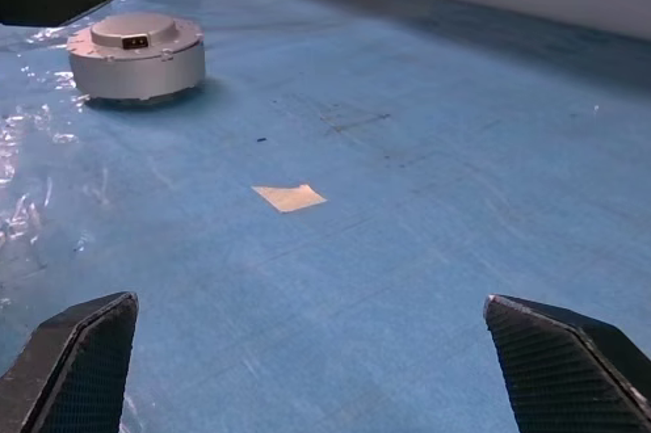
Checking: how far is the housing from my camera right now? 317 millimeters
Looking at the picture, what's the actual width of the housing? 86 millimeters
